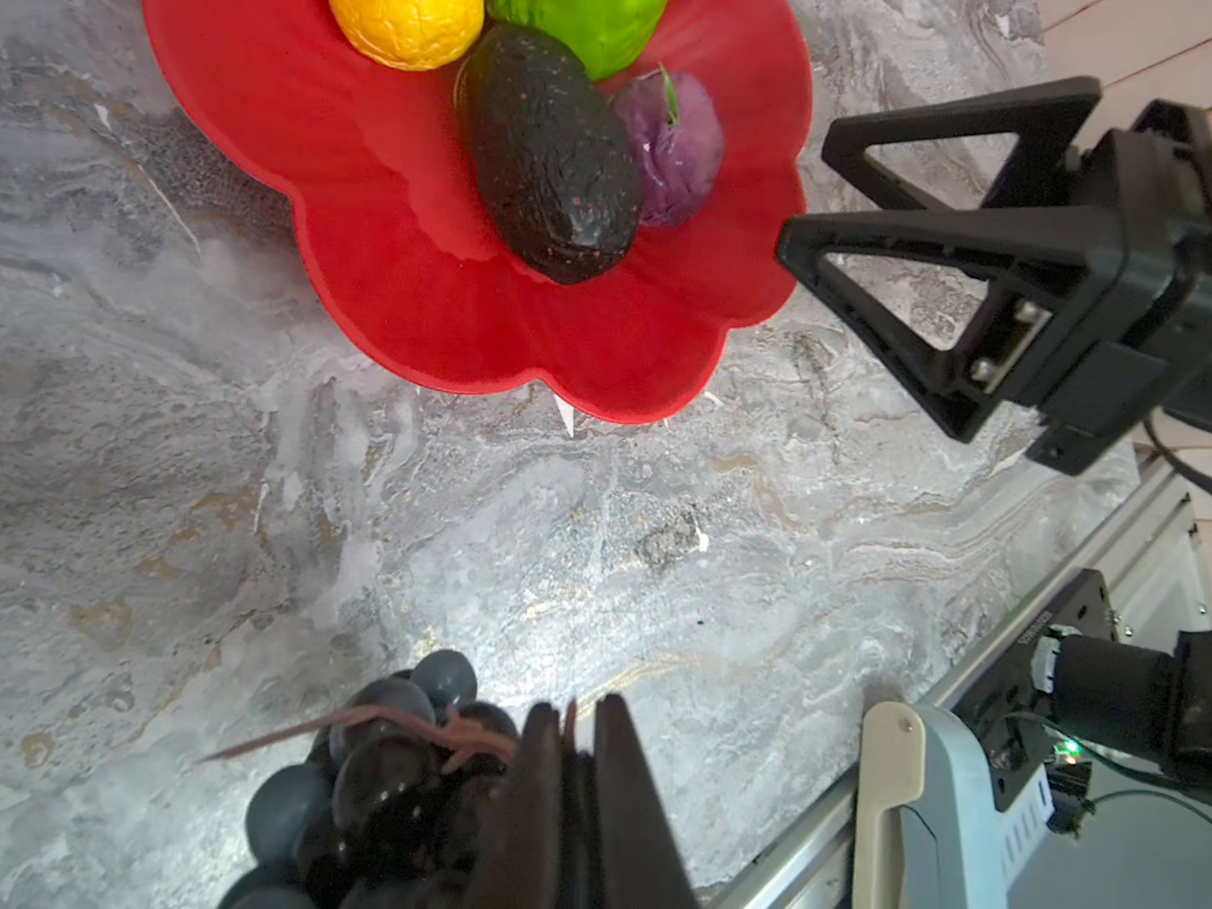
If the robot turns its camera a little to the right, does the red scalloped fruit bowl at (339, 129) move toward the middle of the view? no
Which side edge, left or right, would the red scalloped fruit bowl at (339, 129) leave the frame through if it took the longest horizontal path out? right
